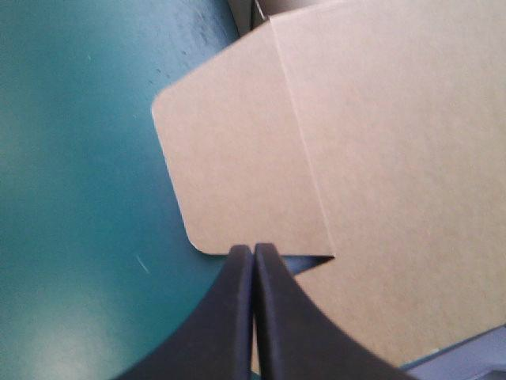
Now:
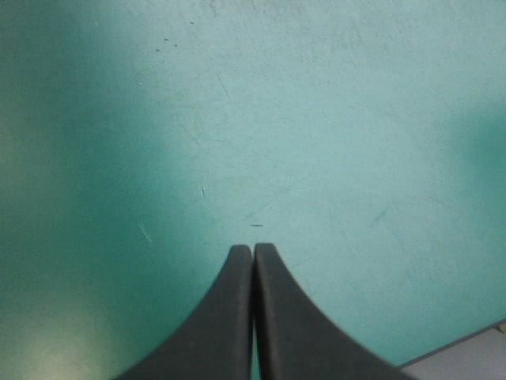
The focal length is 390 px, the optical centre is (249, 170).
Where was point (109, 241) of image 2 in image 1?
[108, 273]
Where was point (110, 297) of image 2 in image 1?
[110, 327]
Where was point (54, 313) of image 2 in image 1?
[59, 343]
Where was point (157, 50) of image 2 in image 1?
[150, 81]
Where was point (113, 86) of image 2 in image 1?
[108, 120]
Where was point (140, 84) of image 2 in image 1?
[134, 117]
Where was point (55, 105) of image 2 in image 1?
[53, 140]
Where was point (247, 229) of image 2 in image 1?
hidden
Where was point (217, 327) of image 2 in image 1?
on the gripper
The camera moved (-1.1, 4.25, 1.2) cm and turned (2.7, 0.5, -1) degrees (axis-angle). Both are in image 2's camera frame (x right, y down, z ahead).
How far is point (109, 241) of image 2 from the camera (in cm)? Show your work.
Match in image 1: (108, 273)
Lens distortion: small
Corrected for the turn = (108, 273) rotated by (-2.7, -0.5, 1) degrees = (100, 291)
Disparity in y = 291 - 241 = 50 px
Pixels from centre = 291 - 170 = 121 px
Depth = (focal length * move down - pixels from centre * move ahead) / disparity = (390 * 4.25 - 121 * 1.2) / 50 = (1657.5 - 145.2) / 50 = 1512.3 / 50 = 30.2 cm
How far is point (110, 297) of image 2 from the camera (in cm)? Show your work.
Match in image 1: (110, 327)
Lens distortion: small
Corrected for the turn = (110, 327) rotated by (-2.7, -0.5, 1) degrees = (100, 347)
Disparity in y = 347 - 297 = 50 px
Pixels from centre = 347 - 170 = 177 px
Depth = (focal length * move down - pixels from centre * move ahead) / disparity = (390 * 4.25 - 177 * 1.2) / 50 = (1657.5 - 212.4) / 50 = 1445.1 / 50 = 28.9 cm
